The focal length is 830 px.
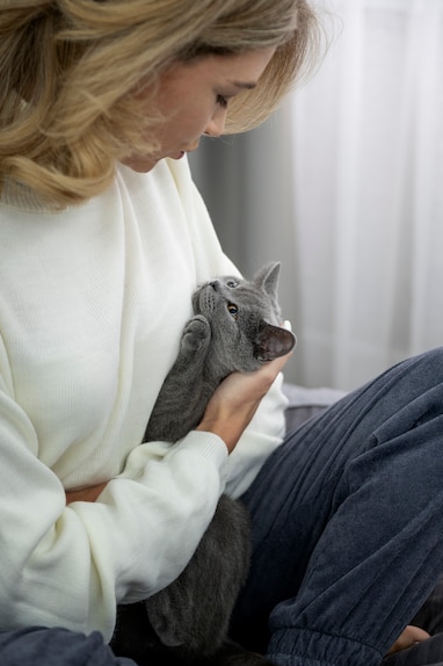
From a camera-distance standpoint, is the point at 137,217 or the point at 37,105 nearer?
the point at 37,105

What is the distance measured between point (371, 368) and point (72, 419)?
1703 millimetres

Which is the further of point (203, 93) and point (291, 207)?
point (291, 207)

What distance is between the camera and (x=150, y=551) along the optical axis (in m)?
1.08

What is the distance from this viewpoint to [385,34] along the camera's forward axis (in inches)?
93.3

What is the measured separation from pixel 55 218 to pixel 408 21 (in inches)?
62.9

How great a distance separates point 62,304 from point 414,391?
0.54m

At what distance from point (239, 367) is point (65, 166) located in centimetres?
45

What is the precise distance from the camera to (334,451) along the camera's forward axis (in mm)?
1308

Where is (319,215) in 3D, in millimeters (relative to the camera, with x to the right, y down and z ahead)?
(311, -373, 2635)

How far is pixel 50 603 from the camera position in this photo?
1.03 metres

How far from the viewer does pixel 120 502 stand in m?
1.08

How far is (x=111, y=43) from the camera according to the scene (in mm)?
993

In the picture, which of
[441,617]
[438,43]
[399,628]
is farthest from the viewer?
[438,43]

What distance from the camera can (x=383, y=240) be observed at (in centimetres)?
255

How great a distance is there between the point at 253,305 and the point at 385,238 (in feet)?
4.20

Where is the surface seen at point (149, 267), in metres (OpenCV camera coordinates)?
(-0.11, -0.10, 1.24)

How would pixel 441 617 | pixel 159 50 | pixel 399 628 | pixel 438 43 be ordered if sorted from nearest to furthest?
1. pixel 159 50
2. pixel 399 628
3. pixel 441 617
4. pixel 438 43

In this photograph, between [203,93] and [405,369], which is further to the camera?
[405,369]

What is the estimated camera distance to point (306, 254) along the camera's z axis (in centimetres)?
268

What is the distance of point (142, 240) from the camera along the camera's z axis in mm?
1260

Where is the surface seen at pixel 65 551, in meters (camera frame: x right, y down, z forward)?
(-0.19, 0.27, 1.02)

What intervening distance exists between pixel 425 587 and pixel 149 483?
42 cm
